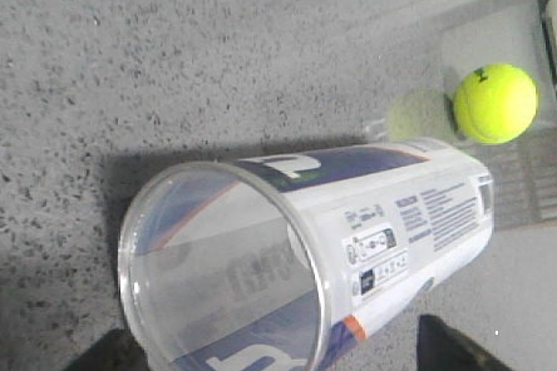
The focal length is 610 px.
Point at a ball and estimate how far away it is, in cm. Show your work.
Position in the image: (497, 97)
Opposite edges: (453, 103), (537, 103)
Apparent span = 537 - 453 = 84 px
True span ≈ 6.4 cm
Distance from the camera = focal length × true span / apparent span = 610 × 6.4 / 84 = 46.5 cm
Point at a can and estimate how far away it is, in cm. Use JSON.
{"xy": [240, 332], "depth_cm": 20.9}
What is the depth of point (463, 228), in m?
0.264
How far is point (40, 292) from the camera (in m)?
0.176
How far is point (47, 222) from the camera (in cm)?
18.2
